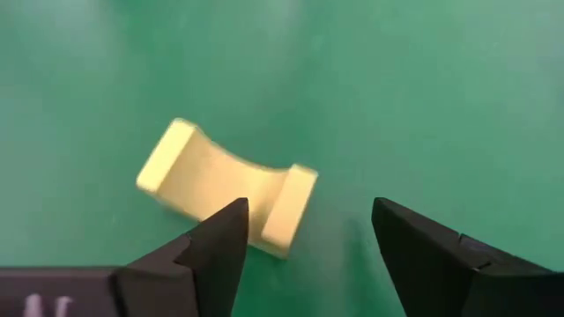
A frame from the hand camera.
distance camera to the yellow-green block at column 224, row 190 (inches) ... 4.6
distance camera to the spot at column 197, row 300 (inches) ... 2.4
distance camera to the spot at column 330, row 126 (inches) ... 5.7
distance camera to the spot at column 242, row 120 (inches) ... 5.7
